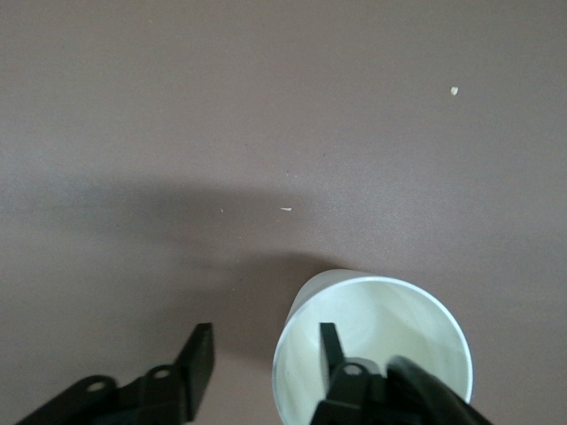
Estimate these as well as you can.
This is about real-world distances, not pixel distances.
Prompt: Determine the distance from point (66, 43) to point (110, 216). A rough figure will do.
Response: ~11 centimeters

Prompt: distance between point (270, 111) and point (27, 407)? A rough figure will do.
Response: ~24 centimeters

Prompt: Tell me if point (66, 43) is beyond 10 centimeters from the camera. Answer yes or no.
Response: yes

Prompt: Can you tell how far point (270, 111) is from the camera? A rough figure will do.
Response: ~21 centimeters

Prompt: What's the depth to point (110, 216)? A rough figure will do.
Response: ~21 centimeters

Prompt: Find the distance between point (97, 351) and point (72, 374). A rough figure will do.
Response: ~2 centimeters

